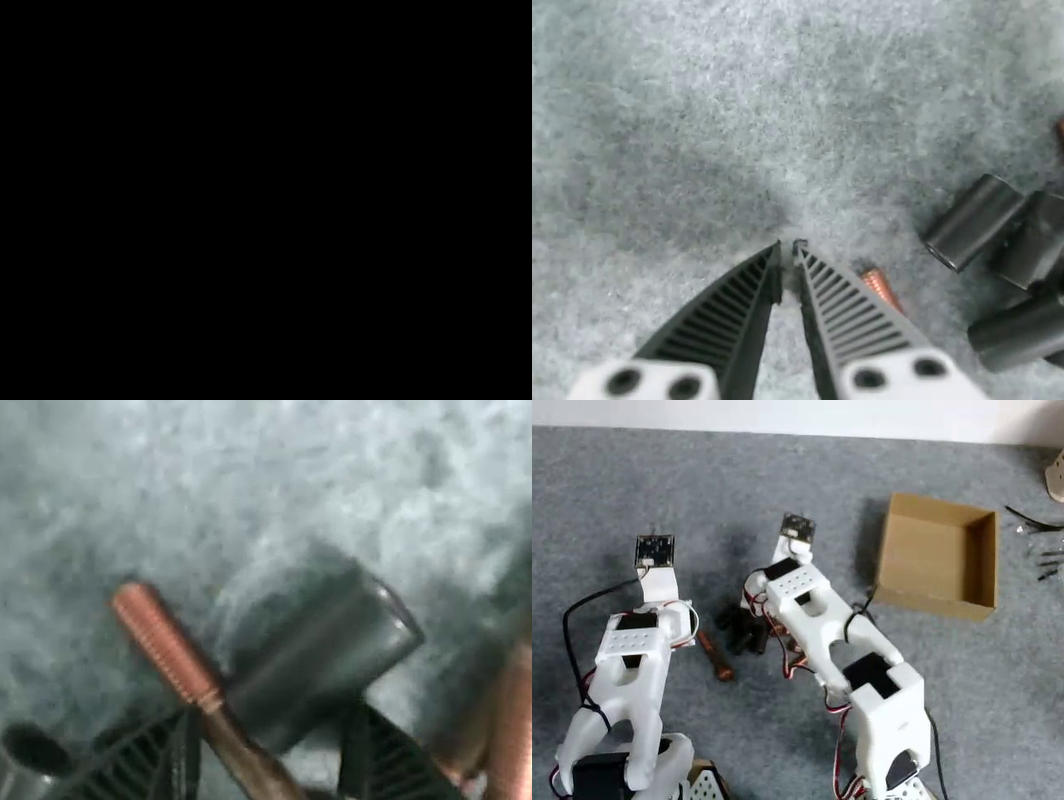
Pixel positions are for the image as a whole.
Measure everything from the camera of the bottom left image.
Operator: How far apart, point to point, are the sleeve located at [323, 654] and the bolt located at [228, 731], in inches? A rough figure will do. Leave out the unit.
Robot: 1
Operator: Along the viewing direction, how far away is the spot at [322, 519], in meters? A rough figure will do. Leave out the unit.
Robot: 0.11
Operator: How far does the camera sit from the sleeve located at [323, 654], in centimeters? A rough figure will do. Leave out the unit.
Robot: 11
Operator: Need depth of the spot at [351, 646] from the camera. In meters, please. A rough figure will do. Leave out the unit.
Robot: 0.11
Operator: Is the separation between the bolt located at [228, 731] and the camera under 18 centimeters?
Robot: yes
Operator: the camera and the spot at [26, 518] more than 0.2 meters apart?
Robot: no
